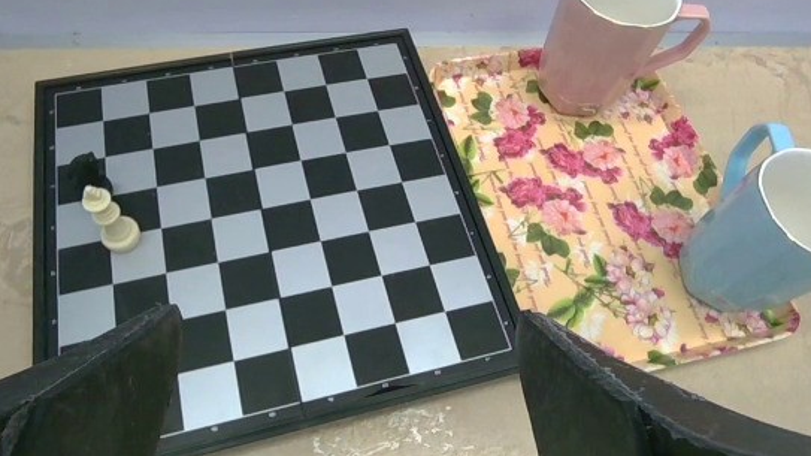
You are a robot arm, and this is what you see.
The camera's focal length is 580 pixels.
the chessboard physical width (cm) ... 31
closest to lens, the pink cup at x=617, y=6 or the light blue cup at x=774, y=238 ... light blue cup
viewer distance to the chessboard (cm) ... 44
